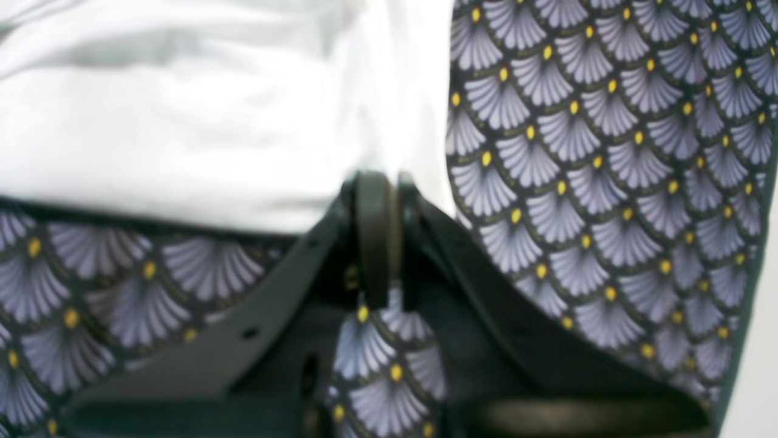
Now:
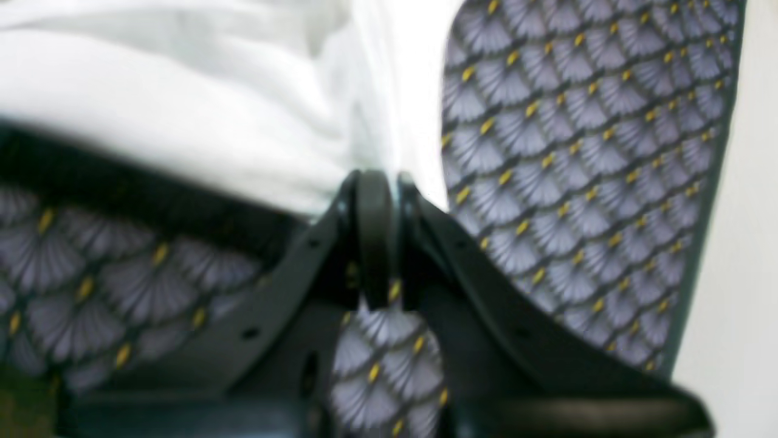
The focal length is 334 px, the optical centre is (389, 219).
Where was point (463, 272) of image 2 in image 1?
on the gripper
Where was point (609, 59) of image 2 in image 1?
[581, 286]
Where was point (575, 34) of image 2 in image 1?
[531, 274]
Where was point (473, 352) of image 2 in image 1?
on the gripper
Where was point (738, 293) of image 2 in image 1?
out of view
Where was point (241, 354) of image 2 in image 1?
on the gripper
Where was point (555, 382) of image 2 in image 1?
on the gripper
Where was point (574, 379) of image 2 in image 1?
on the gripper
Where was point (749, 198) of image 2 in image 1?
out of view
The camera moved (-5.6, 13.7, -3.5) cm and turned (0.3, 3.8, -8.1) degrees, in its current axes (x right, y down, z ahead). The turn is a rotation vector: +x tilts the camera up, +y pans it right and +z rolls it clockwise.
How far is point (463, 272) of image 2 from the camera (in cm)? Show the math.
Same point in image 1: it moves with the camera, so can't triangulate
Depth by eye ≈ 7.2 cm
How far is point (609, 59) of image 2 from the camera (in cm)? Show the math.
Same point in image 1: (581, 286)
Lens distortion: small
Without the rotation = (581, 286) rotated by (-0.3, -3.8, 8.1) degrees = (542, 310)
Parallax in y = 310 - 59 = 251 px
Pixels from centre = 310 - 219 = 91 px
Depth = (focal length × move down - pixels from centre × move ahead) / parallax = (334 × 13.7 - 91 × (-3.5)) / 251 = (4575.8 - (-318.5)) / 251 = 4894.3 / 251 = 19.5 cm
